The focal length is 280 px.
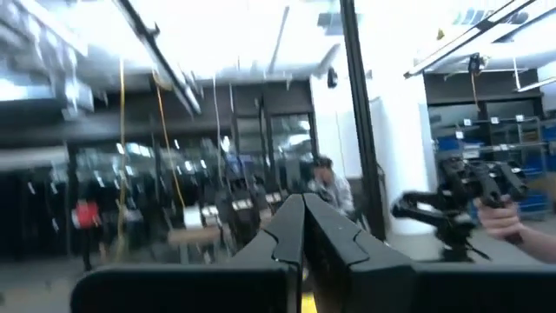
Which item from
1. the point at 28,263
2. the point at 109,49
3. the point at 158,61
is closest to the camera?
the point at 158,61

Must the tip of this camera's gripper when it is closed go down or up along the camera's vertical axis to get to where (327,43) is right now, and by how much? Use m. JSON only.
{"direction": "up", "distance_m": 1.515}

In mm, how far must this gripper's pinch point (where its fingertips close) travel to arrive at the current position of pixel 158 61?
3209

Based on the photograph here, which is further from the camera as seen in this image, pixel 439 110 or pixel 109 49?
pixel 439 110

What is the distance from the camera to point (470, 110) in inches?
173.16

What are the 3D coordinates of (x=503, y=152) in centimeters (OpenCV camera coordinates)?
(345.3, -10.3, 429.5)

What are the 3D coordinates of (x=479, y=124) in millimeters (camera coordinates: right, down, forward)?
(3116, -539, 4354)

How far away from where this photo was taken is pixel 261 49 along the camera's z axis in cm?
364.9

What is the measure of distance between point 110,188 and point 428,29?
4966 mm

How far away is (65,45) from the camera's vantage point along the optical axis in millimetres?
3430

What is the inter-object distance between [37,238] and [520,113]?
25.048 feet

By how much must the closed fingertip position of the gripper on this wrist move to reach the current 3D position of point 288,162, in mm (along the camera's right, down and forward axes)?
(129, 25, 4225)

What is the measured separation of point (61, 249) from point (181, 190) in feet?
6.349

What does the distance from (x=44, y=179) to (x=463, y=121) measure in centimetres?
651.6

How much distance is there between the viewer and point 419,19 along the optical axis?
326.2 cm

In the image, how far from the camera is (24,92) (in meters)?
3.962

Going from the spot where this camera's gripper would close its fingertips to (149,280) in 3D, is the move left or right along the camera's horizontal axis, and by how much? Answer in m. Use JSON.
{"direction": "left", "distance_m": 0.026}

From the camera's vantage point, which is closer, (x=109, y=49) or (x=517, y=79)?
(x=109, y=49)

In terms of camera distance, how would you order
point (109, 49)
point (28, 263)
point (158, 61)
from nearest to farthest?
point (158, 61), point (109, 49), point (28, 263)

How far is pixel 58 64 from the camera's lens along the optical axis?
12.154 feet

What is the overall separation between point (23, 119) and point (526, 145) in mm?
7672

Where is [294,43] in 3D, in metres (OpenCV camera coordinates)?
(0.191, -1.464, 3.538)

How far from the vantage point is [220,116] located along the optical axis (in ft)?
14.783

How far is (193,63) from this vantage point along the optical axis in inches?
149.80

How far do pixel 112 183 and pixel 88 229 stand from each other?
2.460ft

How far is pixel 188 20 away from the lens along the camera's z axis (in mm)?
2985
